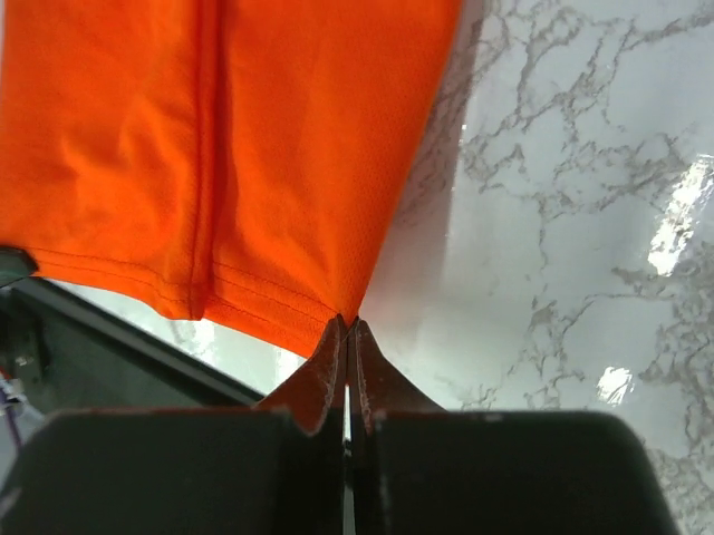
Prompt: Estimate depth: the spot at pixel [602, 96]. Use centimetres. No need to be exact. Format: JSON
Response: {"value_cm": 12}

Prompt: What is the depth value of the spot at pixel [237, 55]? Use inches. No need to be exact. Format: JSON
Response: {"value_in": 6}

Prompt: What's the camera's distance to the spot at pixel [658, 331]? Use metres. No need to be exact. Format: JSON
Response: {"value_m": 0.13}

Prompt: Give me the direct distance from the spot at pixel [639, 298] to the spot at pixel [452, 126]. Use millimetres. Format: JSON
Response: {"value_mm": 78}

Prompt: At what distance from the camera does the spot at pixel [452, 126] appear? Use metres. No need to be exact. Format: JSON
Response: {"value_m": 0.14}

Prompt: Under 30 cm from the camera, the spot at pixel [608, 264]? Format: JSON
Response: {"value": true}

